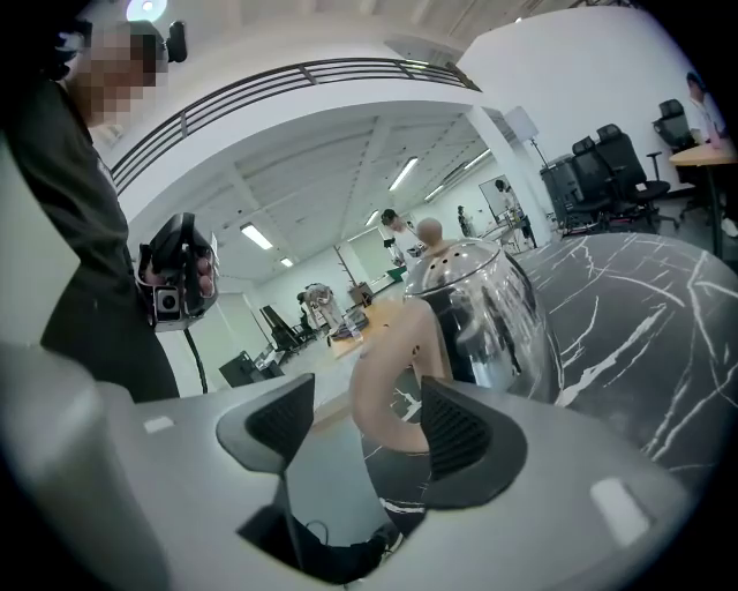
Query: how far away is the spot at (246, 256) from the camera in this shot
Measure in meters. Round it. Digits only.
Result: 3.60
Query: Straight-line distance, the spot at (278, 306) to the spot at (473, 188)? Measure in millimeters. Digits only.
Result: 7217
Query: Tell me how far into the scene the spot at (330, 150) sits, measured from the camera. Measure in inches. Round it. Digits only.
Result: 80
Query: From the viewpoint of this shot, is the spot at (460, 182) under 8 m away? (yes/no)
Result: yes
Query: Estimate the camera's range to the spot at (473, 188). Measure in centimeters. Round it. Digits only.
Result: 445
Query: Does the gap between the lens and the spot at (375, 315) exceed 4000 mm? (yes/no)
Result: no
